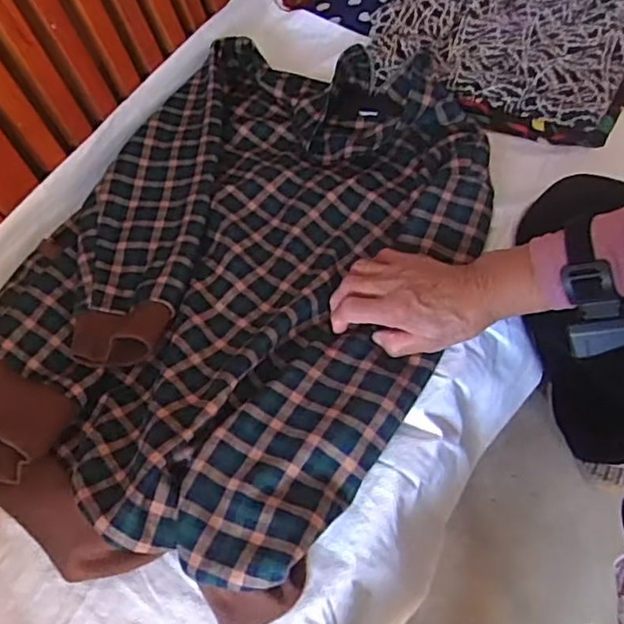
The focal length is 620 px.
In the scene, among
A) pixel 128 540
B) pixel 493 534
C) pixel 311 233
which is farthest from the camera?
pixel 493 534

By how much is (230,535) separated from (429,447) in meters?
0.178

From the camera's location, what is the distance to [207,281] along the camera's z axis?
62.7 centimetres

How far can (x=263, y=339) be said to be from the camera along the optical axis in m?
0.555

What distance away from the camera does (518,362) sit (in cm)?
58.8

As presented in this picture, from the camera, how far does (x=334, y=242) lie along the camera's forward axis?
64.5cm

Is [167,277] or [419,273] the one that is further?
[167,277]

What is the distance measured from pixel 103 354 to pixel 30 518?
151mm

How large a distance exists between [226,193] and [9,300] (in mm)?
251

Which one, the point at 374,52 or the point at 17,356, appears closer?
the point at 17,356

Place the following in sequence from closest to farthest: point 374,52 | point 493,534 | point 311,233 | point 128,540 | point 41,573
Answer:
point 128,540
point 41,573
point 311,233
point 374,52
point 493,534

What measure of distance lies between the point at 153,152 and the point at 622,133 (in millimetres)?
546

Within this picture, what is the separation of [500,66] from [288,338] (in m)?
0.421

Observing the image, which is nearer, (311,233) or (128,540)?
(128,540)

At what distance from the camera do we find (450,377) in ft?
1.785

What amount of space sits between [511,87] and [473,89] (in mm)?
42

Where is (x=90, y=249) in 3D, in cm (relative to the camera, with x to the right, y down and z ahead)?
(-23.2, -6.5, 64.5)

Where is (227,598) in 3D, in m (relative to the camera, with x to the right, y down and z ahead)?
(-0.060, 0.202, 0.446)

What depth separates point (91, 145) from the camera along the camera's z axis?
0.713 metres

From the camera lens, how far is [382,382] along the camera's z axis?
52.9 cm

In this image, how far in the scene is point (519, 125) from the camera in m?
0.692

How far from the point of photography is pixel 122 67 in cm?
72.5

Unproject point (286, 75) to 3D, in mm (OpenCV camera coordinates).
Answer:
(-33, -304, 786)
